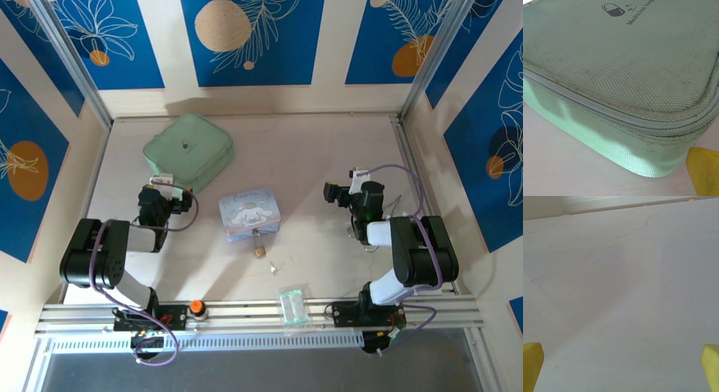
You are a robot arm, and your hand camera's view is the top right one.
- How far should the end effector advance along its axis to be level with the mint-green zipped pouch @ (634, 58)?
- ~0.047 m
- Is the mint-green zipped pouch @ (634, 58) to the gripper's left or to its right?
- Right
